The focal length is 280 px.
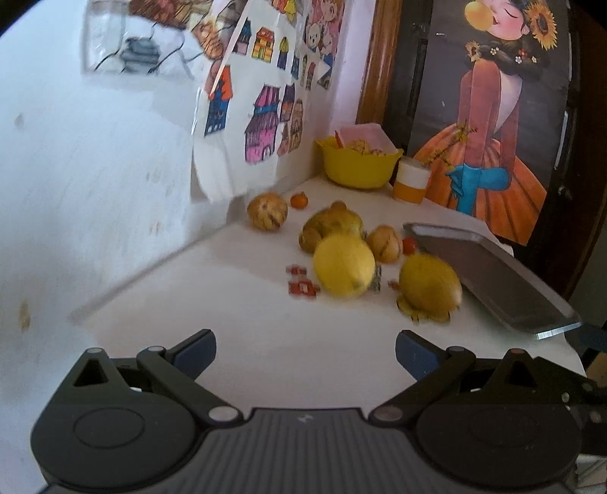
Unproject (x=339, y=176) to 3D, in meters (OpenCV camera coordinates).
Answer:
(0.078, -0.202, 0.627)

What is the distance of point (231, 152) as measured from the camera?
1.012 feet

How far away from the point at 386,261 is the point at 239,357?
0.222m

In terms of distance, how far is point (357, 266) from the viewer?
0.237 meters

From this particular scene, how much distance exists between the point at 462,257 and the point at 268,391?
378mm

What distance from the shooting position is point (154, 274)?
0.757 feet

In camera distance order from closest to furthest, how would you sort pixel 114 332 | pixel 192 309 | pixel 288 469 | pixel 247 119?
pixel 288 469, pixel 114 332, pixel 192 309, pixel 247 119

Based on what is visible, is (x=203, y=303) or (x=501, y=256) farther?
(x=501, y=256)

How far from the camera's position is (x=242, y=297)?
0.764 feet

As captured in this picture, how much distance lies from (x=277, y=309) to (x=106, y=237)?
6.01 inches

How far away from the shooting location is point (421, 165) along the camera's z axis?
1.948 ft

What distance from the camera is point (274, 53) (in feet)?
0.941

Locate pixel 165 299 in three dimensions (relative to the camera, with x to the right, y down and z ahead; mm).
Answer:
(-113, 29, 207)

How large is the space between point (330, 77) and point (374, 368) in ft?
2.169

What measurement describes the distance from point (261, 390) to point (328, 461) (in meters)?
0.124

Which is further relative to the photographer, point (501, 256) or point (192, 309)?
point (501, 256)

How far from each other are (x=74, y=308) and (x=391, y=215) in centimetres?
51.8

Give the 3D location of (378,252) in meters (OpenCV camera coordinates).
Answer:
(0.087, -0.014, 0.330)

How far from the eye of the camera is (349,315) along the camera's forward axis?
23.8 centimetres

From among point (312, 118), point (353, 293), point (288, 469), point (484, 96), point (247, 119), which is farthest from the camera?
point (484, 96)

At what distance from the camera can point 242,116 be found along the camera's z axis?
0.981 feet

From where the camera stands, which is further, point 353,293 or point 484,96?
point 484,96

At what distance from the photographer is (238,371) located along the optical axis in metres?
0.167
